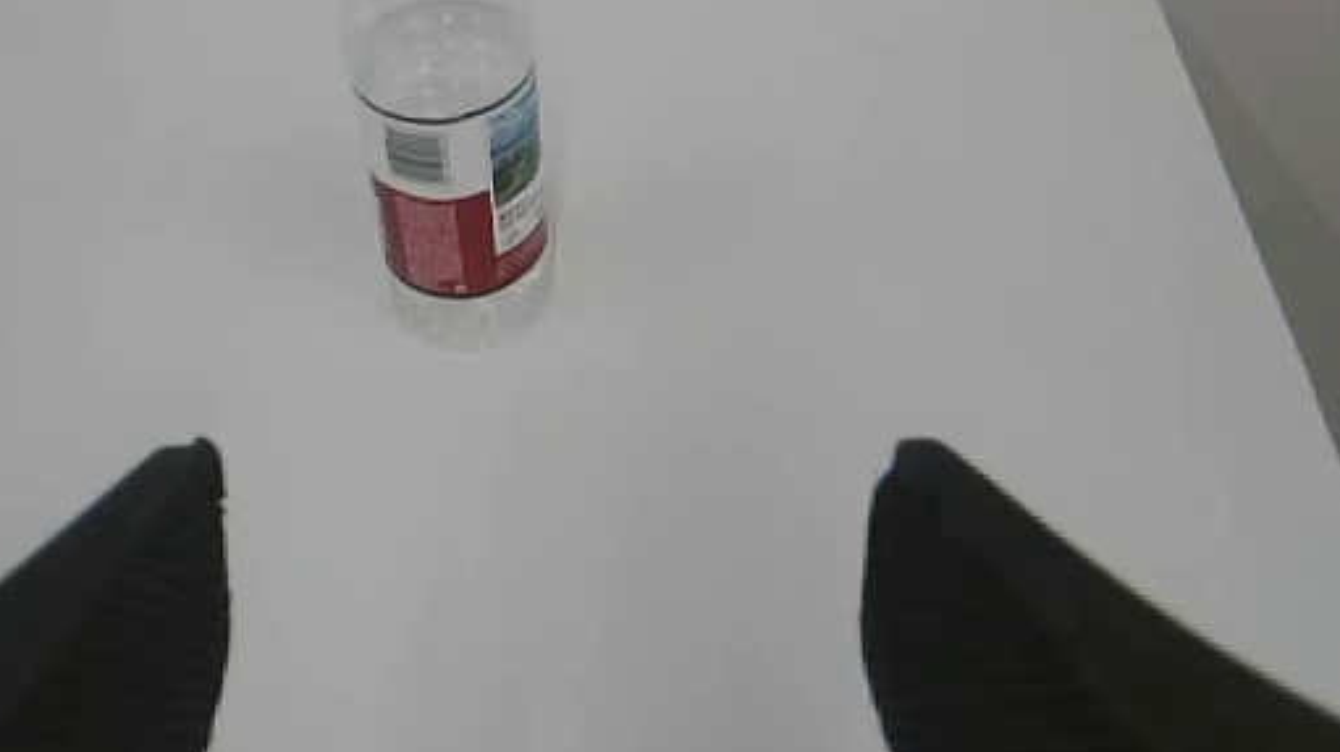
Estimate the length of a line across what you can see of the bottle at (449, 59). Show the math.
True span ≈ 5.6 cm
Endpoints: (348, 70), (530, 51)
Apparent span = √((530 − 348)² + (70 − 51)²) = 183 px
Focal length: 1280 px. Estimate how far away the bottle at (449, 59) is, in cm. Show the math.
Depth = focal length × true span / apparent span = 1280 × 5.6 / 183 = 39.2 cm
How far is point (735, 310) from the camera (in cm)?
47.8
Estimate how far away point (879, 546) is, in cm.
11.3
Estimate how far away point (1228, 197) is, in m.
0.51
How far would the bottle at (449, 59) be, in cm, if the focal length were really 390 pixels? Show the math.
Depth = focal length × true span / apparent span = 390 × 5.6 / 183 = 11.9 cm
